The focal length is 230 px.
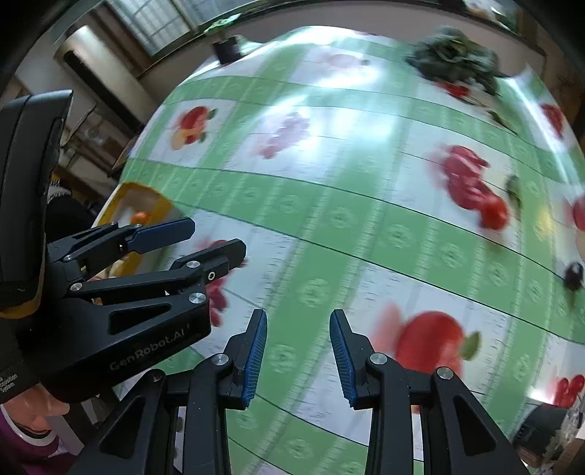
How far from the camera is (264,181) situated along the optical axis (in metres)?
0.234

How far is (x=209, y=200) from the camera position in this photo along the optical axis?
0.824 ft

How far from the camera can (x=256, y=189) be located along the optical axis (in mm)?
233

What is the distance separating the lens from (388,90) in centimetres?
23.9

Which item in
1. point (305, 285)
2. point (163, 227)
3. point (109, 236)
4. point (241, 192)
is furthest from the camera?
point (241, 192)

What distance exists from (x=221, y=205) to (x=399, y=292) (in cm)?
20.1

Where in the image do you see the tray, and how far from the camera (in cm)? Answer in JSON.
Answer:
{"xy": [161, 197], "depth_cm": 22.2}

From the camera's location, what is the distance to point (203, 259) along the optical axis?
118 mm

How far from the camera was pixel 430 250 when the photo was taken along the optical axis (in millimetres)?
160

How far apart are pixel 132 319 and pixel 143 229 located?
9.1cm

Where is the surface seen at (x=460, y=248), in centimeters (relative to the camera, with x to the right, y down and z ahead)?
(13.9, -0.9, 15.2)

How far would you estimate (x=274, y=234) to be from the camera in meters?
0.207

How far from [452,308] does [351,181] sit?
146 mm

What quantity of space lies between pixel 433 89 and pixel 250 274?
371 millimetres

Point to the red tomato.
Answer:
(494, 216)

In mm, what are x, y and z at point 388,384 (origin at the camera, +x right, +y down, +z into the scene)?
(31, 41, 61)

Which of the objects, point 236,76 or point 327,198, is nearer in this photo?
point 327,198

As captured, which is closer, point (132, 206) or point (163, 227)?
point (163, 227)

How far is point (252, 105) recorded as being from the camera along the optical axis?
0.294 meters

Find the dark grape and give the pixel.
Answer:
[573, 274]
